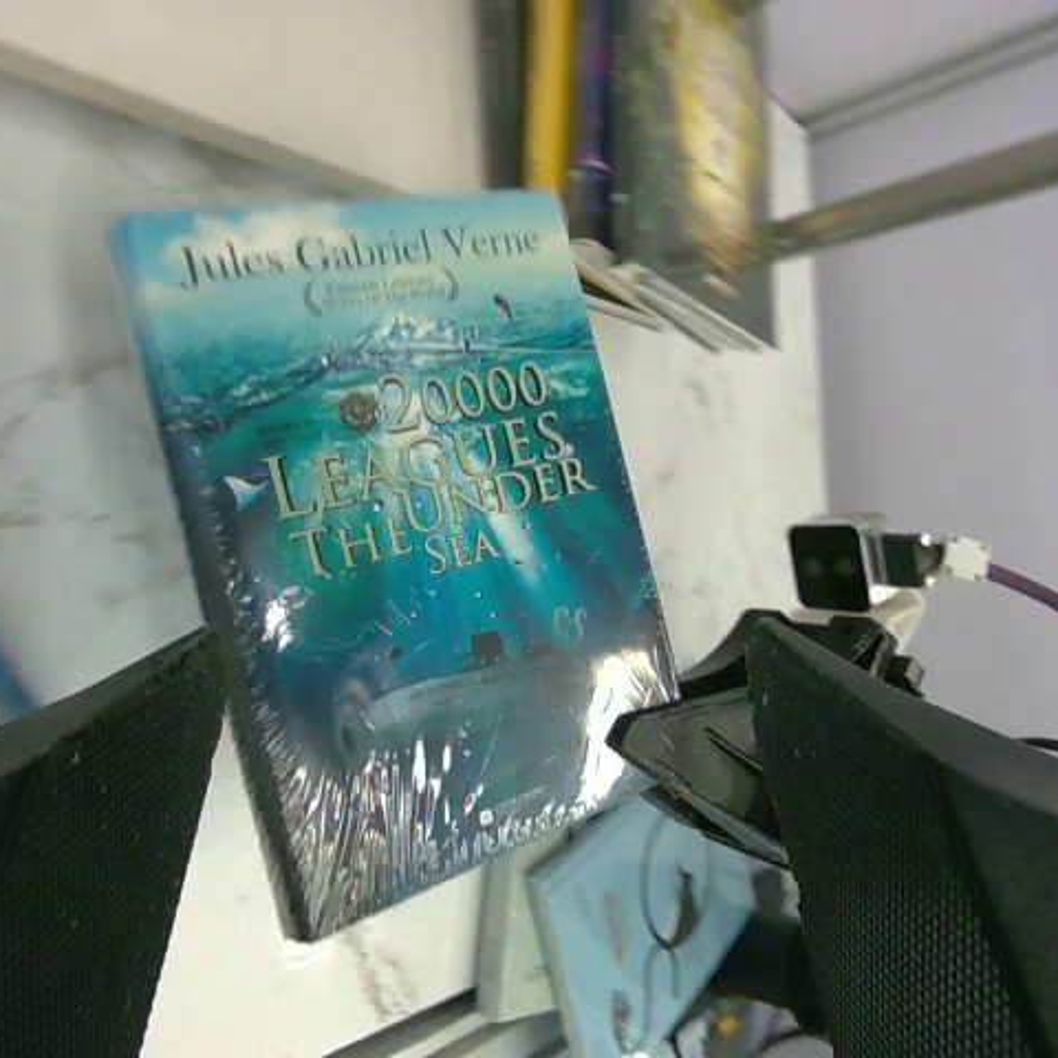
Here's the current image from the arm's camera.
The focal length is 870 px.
> To line the top book located at (380, 395) up horizontally with the pale blue book located at (644, 902) in the image, which way should it not slide, left or right?
left
> If this image had been mistakenly mirrored left-to-right, on which side of the pale blue book located at (644, 902) would the top book located at (380, 395) appear, right or left?
right
> If y coordinates were measured upward from the bottom edge of the photo, which of the top book located at (380, 395) or the pale blue book located at (644, 902) would have the larger y?
the top book
